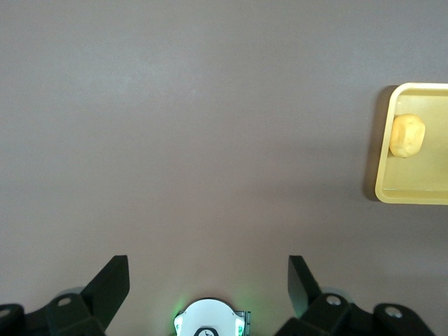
length (the potato): 0.09 metres
the potato depth value: 0.54 metres
